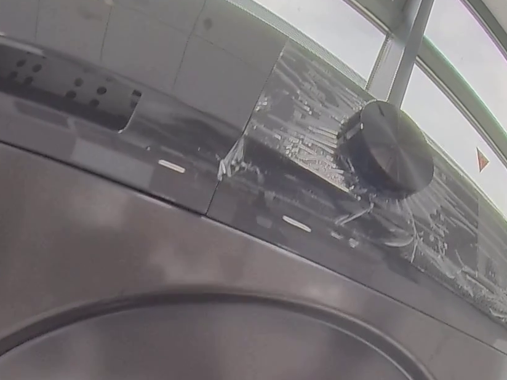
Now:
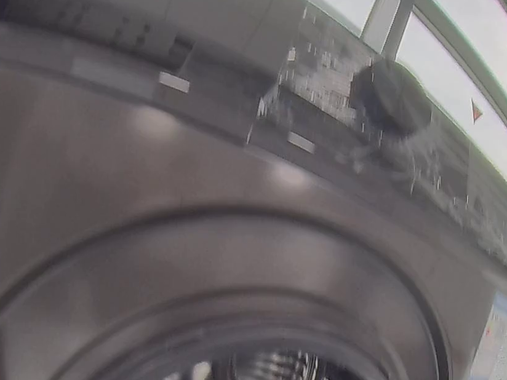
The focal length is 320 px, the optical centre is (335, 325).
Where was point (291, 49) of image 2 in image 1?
[262, 95]
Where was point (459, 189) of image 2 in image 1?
[469, 253]
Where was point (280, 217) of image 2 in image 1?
[252, 299]
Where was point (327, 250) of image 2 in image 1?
[306, 335]
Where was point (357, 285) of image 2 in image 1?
[349, 372]
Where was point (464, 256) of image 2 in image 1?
[475, 327]
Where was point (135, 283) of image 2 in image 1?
[82, 377]
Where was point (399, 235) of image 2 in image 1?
[398, 312]
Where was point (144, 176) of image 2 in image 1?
[86, 257]
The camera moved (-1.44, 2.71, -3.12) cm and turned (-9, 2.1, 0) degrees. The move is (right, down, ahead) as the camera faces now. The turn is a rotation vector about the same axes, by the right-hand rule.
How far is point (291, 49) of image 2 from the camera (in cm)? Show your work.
In image 1: (262, 95)
Lens distortion: too large to triangulate
Depth ≈ 14.5 cm
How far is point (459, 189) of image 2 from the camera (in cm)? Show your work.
In image 1: (469, 253)
Lens distortion: too large to triangulate
Depth ≈ 25.2 cm
